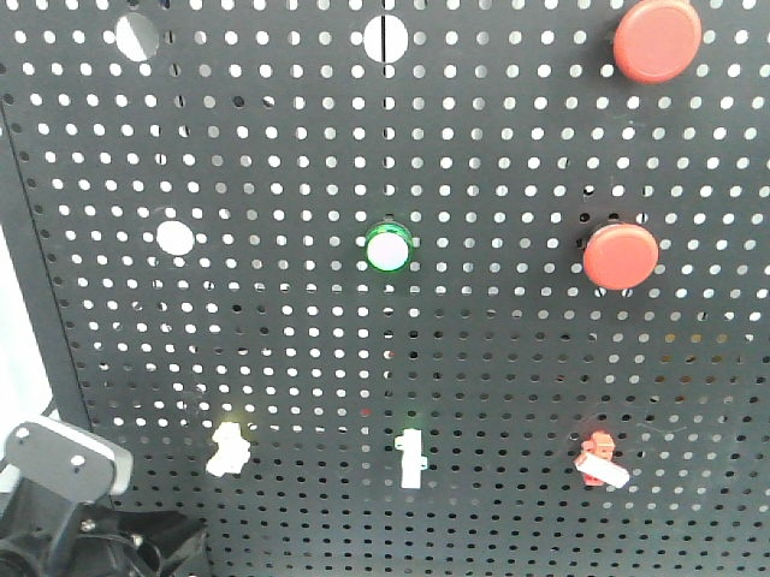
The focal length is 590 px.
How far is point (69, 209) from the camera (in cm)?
35.0
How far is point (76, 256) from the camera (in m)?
0.362
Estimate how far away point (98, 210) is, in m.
0.348
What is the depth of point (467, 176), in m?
0.326
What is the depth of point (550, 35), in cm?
29.5
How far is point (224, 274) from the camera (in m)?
0.360
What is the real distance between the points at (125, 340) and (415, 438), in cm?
20.3
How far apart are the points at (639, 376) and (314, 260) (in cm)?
22.1
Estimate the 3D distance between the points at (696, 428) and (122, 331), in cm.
38.9
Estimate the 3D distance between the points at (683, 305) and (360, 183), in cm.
20.9
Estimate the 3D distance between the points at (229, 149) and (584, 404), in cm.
27.6
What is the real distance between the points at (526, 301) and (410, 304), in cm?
7.0
